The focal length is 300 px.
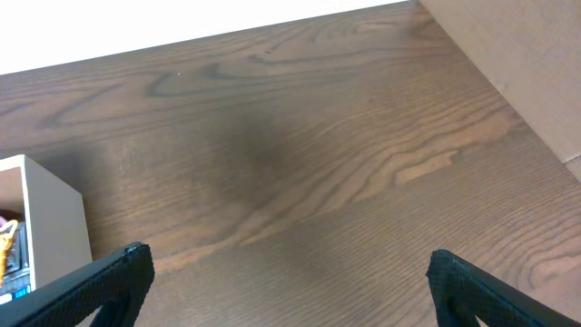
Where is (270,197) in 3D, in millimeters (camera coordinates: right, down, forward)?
(-22, 45, 376)

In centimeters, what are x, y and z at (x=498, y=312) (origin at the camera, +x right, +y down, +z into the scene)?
(4.7, 3.3, 6.5)

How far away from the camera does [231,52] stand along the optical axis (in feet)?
1.586

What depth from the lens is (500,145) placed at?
18.05 inches

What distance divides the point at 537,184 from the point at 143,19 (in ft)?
2.057

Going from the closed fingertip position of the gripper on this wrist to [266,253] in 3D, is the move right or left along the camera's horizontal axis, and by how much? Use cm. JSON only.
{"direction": "left", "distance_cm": 2.5}

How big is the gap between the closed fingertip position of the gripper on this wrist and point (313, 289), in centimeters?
26.2

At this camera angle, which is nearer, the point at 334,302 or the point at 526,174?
the point at 334,302

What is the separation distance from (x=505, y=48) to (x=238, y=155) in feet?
1.559

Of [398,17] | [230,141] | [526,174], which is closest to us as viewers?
[230,141]

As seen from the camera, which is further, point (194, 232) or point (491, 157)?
point (491, 157)

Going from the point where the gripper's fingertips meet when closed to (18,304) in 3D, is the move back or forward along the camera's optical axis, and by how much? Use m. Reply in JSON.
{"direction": "back", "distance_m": 0.036}

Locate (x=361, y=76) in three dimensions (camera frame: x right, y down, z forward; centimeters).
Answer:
(12.4, -14.3, 49.3)

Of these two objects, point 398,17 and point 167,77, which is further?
point 398,17

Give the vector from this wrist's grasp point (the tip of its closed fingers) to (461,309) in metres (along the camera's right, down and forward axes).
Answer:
(0.049, 0.006, -0.013)

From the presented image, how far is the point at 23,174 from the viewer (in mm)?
252

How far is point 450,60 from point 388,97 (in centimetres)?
17.0

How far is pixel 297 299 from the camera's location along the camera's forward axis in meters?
0.325

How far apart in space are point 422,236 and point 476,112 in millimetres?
252

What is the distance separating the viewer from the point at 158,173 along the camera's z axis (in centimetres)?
37.4

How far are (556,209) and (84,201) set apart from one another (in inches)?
24.78

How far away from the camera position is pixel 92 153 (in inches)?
14.79

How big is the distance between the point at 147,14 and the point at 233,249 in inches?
13.78

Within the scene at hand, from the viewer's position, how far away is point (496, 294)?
6.6 centimetres

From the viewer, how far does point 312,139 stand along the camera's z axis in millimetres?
424

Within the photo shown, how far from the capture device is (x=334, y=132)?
43.4 centimetres

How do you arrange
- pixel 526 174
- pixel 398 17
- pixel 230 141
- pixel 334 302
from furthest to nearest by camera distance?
pixel 398 17 → pixel 526 174 → pixel 230 141 → pixel 334 302
